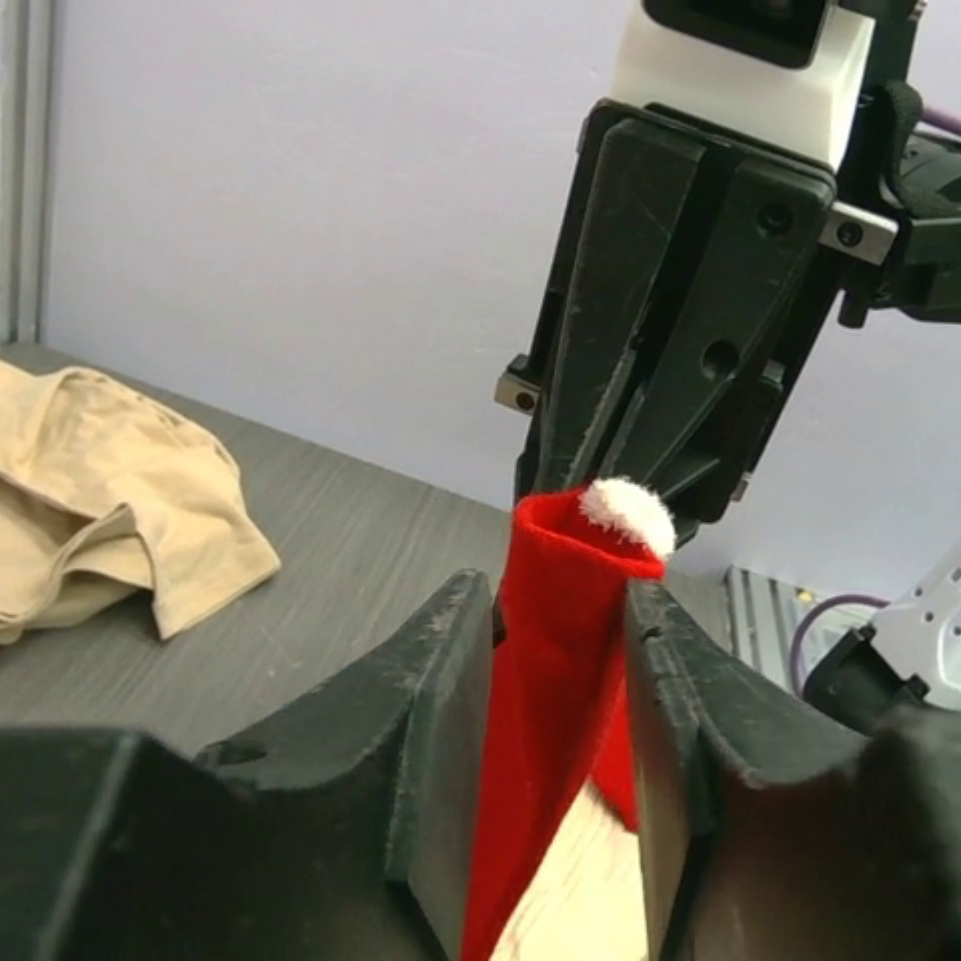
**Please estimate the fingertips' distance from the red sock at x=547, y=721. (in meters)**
The gap is 0.024 m.

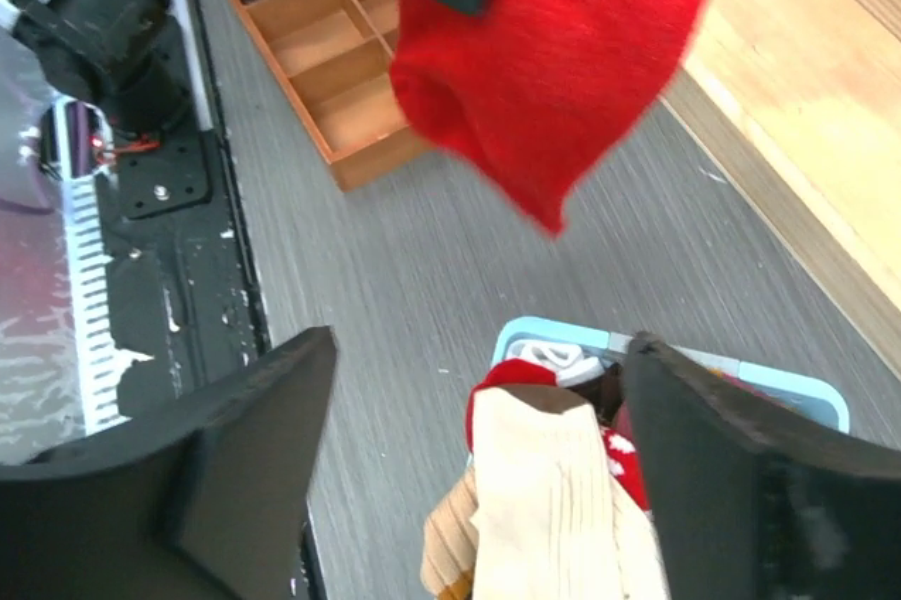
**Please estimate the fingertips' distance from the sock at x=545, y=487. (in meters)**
The gap is 0.197 m.

